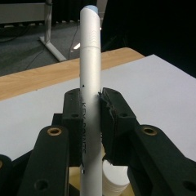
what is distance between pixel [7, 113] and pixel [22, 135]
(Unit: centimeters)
5.2 centimeters
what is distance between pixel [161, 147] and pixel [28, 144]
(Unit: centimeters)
22.8 centimeters
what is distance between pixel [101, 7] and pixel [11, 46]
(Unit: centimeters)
168.1 centimeters
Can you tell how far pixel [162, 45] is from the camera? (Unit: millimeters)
1023 millimeters
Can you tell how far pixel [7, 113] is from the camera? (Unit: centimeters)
28.0 centimeters
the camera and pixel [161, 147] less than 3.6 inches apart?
Yes
